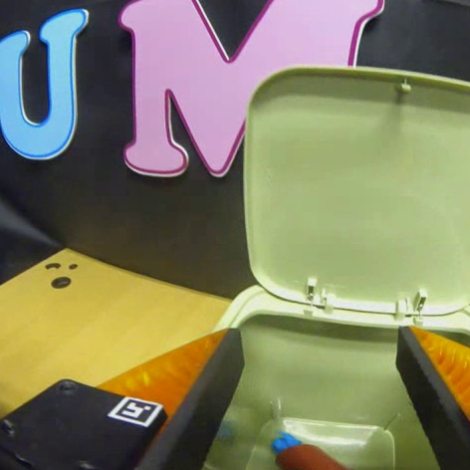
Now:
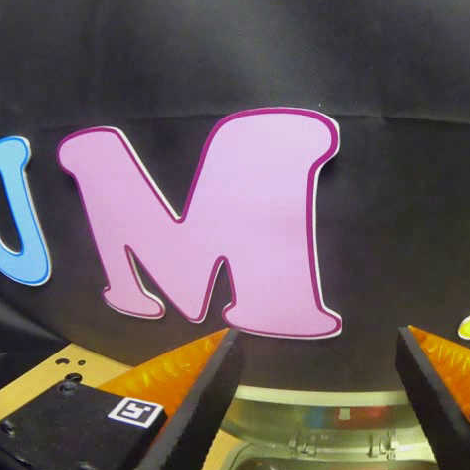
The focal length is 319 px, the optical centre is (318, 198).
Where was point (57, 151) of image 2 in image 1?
[119, 14]
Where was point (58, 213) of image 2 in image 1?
[97, 79]
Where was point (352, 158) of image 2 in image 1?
[392, 22]
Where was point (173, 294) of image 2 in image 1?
[202, 141]
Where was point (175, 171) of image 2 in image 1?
[234, 24]
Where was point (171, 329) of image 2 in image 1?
[187, 192]
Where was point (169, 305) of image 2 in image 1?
[194, 156]
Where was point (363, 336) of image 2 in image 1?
hidden
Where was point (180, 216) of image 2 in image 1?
[231, 57]
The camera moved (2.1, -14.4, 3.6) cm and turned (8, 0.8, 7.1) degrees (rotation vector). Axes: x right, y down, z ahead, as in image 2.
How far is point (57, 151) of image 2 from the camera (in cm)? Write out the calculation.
In image 1: (119, 14)
Lens distortion: too large to triangulate
Depth by eye ~ 30.8 cm
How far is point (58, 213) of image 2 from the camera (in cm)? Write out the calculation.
In image 1: (97, 79)
Lens distortion: too large to triangulate
Depth by eye ~ 34.2 cm
